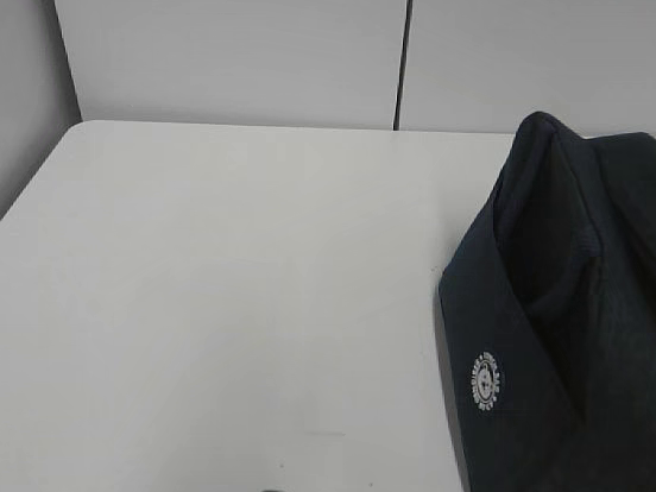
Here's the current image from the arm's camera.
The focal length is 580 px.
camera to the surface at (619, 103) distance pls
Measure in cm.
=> Roughly 63.8cm.
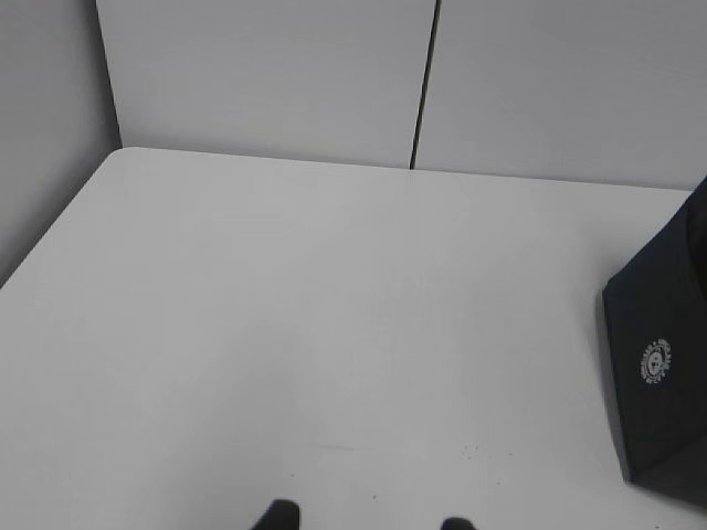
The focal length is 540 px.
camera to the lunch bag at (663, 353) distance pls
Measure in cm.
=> Roughly 36.5cm.
